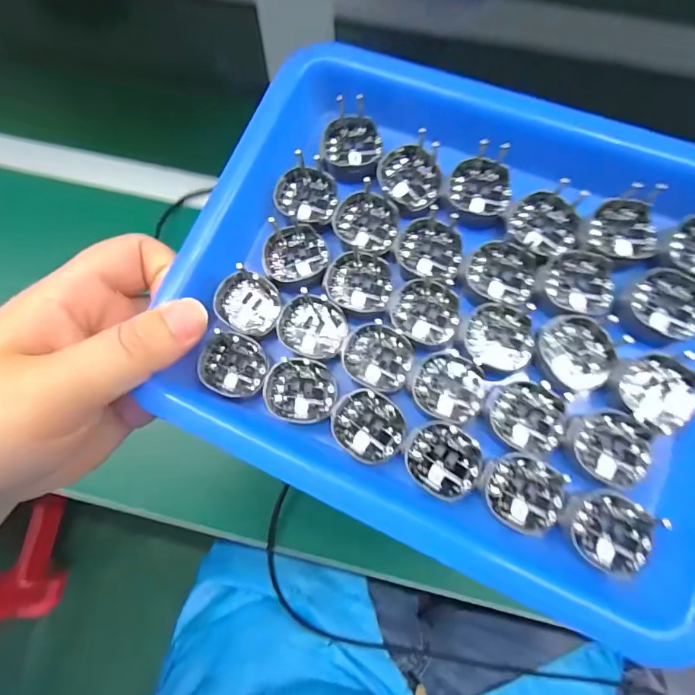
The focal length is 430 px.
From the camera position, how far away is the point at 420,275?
7.04 inches

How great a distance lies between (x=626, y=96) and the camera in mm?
662

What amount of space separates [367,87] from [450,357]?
12.4 cm

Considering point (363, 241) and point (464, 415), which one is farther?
point (363, 241)

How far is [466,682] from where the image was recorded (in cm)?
40.6

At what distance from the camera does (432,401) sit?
166 millimetres

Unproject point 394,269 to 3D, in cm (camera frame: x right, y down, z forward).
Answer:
(2.0, -3.3, 18.1)

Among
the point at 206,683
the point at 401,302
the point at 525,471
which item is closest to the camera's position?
the point at 525,471

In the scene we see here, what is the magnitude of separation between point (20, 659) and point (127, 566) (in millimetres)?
223

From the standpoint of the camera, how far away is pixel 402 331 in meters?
0.17

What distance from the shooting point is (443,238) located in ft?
0.59

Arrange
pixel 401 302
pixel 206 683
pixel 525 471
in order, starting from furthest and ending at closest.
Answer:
pixel 206 683, pixel 401 302, pixel 525 471

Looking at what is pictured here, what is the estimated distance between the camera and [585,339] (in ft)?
0.54

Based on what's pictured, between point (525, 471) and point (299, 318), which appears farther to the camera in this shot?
point (299, 318)

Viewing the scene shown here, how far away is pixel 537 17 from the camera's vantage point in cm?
64.3

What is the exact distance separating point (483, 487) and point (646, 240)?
0.385 ft

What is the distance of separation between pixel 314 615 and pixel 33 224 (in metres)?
0.80

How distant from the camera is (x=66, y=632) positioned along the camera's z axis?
878 mm

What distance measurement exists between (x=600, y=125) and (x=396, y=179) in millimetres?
82

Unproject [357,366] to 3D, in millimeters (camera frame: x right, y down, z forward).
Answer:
(4, 8, 173)

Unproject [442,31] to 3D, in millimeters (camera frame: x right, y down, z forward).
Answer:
(157, -521, 708)

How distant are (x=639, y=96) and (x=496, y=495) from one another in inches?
30.31
